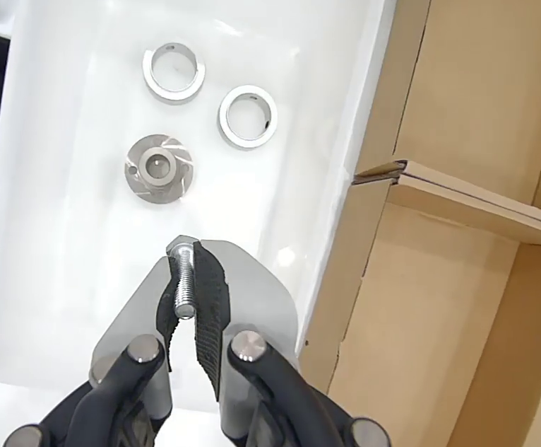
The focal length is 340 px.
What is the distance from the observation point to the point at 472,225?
0.36m

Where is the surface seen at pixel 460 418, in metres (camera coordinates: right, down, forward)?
(0.209, 0.213, 0.374)

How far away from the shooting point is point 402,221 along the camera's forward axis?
1.133ft

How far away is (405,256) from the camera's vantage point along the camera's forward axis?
349mm

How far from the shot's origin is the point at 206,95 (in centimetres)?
29.1

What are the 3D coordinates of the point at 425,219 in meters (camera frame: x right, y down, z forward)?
(0.146, -0.002, 0.352)

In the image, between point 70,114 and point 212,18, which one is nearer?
point 70,114

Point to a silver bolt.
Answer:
(185, 283)

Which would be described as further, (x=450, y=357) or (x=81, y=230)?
(x=450, y=357)

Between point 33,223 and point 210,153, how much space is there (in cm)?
15.8

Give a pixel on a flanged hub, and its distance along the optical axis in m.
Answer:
[158, 169], 0.272 m

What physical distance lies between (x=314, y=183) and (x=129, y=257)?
0.18 metres

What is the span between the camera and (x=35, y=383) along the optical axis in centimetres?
26.0

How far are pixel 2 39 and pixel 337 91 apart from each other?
554 mm

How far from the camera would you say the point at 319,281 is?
323mm

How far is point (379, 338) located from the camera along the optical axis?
345mm

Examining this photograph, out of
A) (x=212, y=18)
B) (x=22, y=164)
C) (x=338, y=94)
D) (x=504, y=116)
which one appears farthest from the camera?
(x=504, y=116)

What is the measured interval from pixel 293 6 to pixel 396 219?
0.21m

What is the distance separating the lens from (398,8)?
12.51 inches
